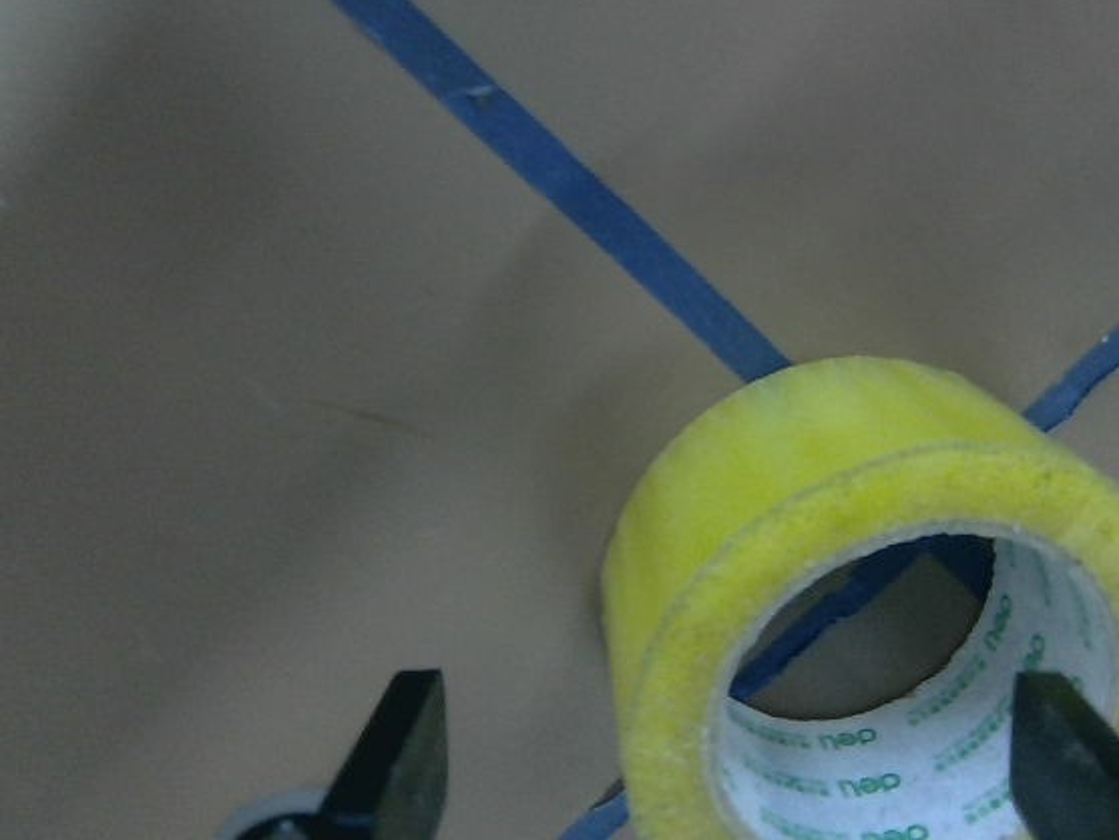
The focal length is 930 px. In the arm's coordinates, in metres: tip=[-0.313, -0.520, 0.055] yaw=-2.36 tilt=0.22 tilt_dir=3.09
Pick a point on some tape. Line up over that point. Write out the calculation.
Tape: at (840, 459)
Spot straight below the gripper: (711, 669)
Gap right in the picture ≈ 0.025 m
Gap up in the picture ≈ 0.036 m
Picture right, in the arm's axes = (cos(yaw), sin(yaw)) = (cos(-2.36), sin(-2.36)) = (-0.710, -0.704)
Picture up, in the arm's axes = (-sin(yaw), cos(yaw)) = (0.704, -0.710)
Move = gap right × picture right + gap up × picture up = 0.025 × (-0.710, -0.704) + 0.036 × (0.704, -0.710) = (0.008, -0.043) m
Target = tip + move = (-0.313, -0.520) + (0.008, -0.043) = (-0.305, -0.563) m
Length of the move = √(0.008² + (-0.043)²) = 0.044 m
Lined up already (within 0.02 m)? 0.044 ≥ 0.02, so no
